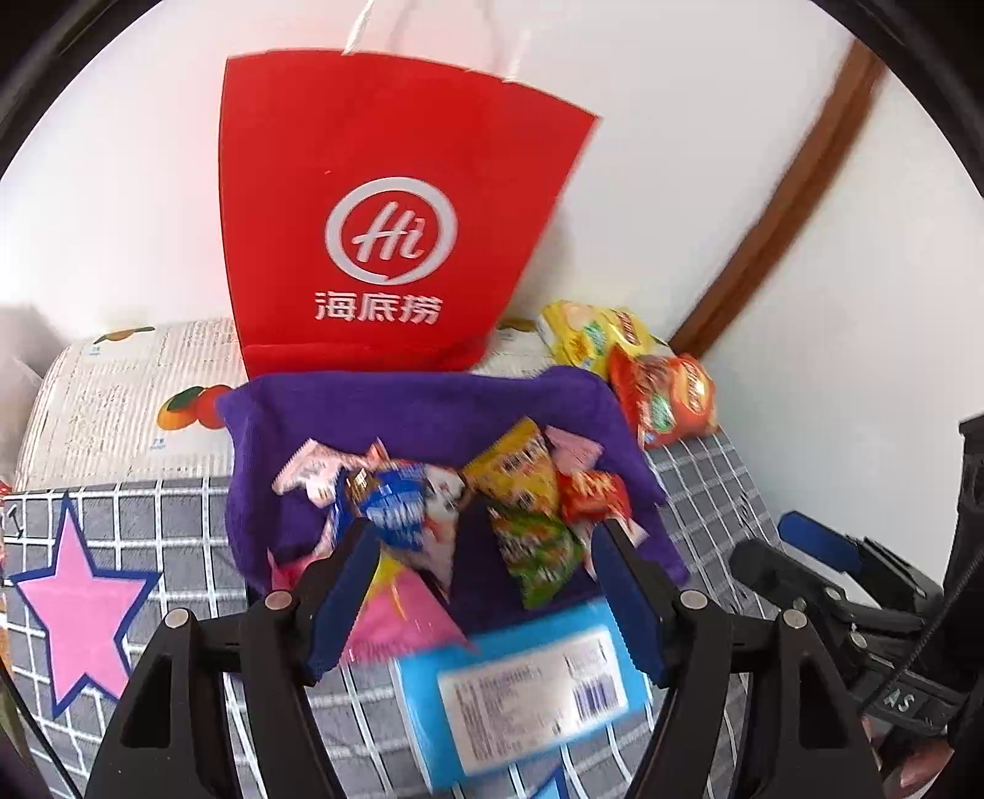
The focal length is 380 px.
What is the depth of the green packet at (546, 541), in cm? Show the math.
Real span ~ 5.1 cm
Edge pixels: (504, 561), (570, 531)
Apparent span = sqrt((570 - 504)**2 + (561 - 531)**2) = 72 px
Depth = focal length * real span / apparent span = 380 * 5.1 / 72 = 26.9 cm
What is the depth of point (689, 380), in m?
0.413
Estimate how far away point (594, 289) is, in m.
0.497
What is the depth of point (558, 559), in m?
0.253
